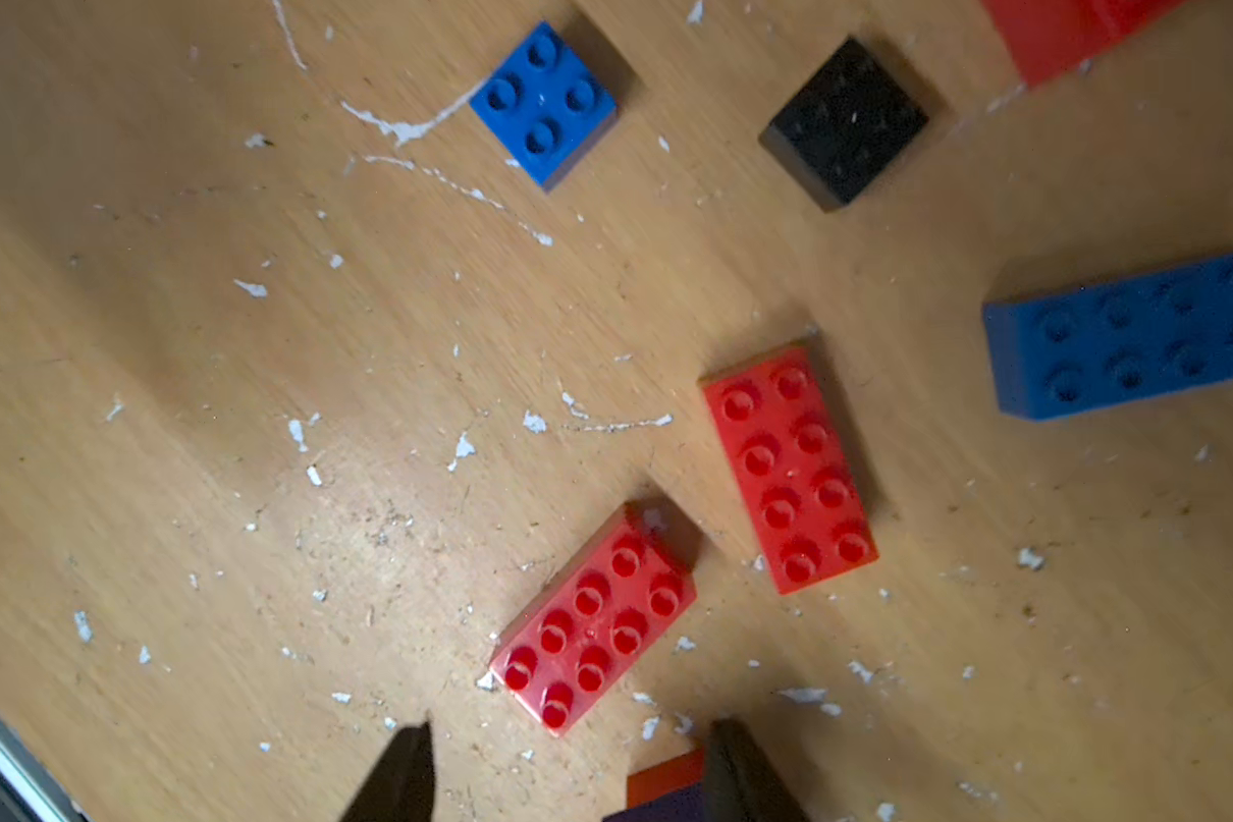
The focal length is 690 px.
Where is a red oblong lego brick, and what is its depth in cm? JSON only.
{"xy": [617, 595], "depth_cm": 21.1}
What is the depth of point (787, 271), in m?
0.214
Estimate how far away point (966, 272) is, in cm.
20.8
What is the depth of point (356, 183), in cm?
22.6
